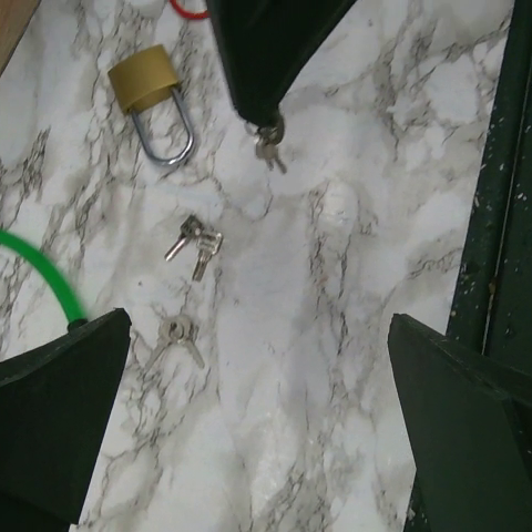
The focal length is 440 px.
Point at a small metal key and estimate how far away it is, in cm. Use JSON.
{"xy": [191, 227], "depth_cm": 34.7}
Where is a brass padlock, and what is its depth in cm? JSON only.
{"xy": [144, 80], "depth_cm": 37.0}
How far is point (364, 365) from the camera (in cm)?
30.1
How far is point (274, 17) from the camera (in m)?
0.145
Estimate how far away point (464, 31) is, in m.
0.340
